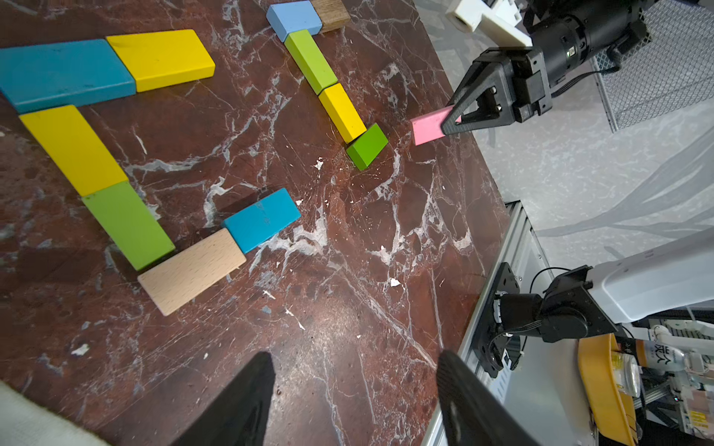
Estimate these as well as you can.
> Please state the horizontal and vertical adjustment that aligns the gripper's axis with the grass-green brick seen at (127, 226).
Needs 14.4 cm to the left and 1.5 cm up to point at the grass-green brick seen at (127, 226).
> Please state the horizontal and vertical adjustment that aligns the gripper's axis with the teal brick seen at (65, 75).
Needs 17.6 cm to the left and 9.4 cm up to point at the teal brick seen at (65, 75).
> Please state the horizontal and vertical adjustment that aligns the gripper's axis with the column yellow brick seen at (73, 149).
Needs 16.9 cm to the left and 5.7 cm up to point at the column yellow brick seen at (73, 149).
> If we only count the gripper's forward direction, how far is the plain beech brick seen at (192, 270) from the fingertips?
The plain beech brick seen at (192, 270): 7.7 cm.
> For the next grasp on the plain beech brick seen at (192, 270), shift left or shift right?
Left, as far as I can tell.
> Quick one: lateral offset from the jaws to the mid-blue brick seen at (261, 218)?
7.8 cm to the left, roughly.
> how far do the fingers have to go forward to get to the grass-green brick seen at (127, 226)
Roughly 7.7 cm ahead of the tips.
> What distance is the column yellow brick seen at (73, 149) from the camera at?
14.9 cm, roughly.
